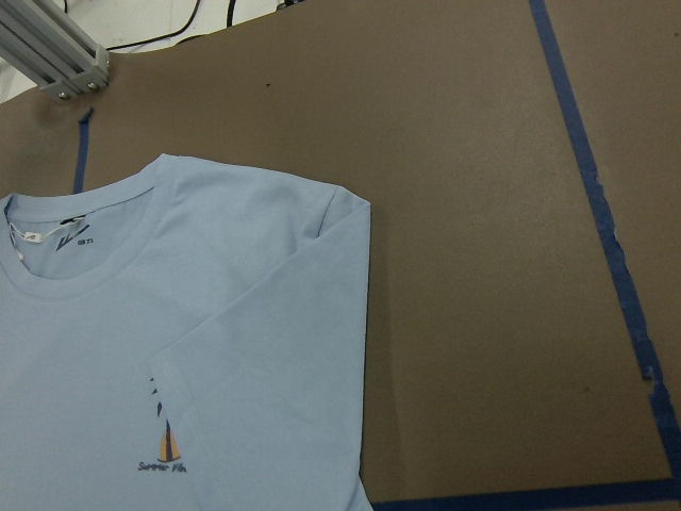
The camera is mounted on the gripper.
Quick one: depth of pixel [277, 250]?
354 millimetres

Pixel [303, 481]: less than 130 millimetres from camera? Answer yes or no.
no

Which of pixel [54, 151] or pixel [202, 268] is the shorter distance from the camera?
pixel [202, 268]

